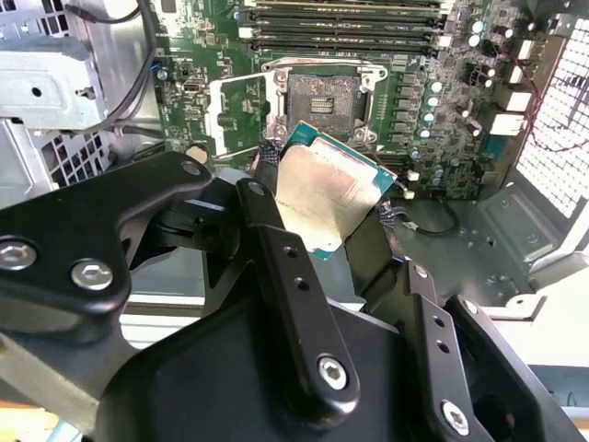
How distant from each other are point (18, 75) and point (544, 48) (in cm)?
36.2

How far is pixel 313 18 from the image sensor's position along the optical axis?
0.273m

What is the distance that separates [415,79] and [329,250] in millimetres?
204

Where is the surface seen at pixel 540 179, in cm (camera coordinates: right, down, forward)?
(18.6, -3.0, 27.1)

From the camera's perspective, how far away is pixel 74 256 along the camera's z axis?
63 millimetres

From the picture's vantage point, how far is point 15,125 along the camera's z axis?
24.6 cm

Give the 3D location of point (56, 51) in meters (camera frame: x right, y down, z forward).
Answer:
(-0.144, -0.102, 0.220)

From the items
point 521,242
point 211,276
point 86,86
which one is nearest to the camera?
point 211,276

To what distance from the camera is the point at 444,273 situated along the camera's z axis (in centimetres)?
28.3

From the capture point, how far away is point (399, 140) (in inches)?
12.74

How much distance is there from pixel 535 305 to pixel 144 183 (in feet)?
0.840

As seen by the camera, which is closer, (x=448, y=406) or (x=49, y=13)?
(x=448, y=406)

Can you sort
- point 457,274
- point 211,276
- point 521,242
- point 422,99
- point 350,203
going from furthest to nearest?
point 422,99 > point 457,274 > point 521,242 > point 350,203 > point 211,276

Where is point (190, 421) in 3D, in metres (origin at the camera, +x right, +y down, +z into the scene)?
(-0.015, 0.029, 0.052)

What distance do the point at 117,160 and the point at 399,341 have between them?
353 mm

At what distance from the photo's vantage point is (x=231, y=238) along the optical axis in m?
0.109

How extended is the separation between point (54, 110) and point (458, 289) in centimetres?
30.6

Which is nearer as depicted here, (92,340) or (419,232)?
(92,340)

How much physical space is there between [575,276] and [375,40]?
21.5cm

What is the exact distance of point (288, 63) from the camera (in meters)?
0.292

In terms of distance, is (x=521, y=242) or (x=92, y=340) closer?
(x=92, y=340)

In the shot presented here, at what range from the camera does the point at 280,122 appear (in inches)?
12.55

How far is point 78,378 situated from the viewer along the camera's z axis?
0.188 feet
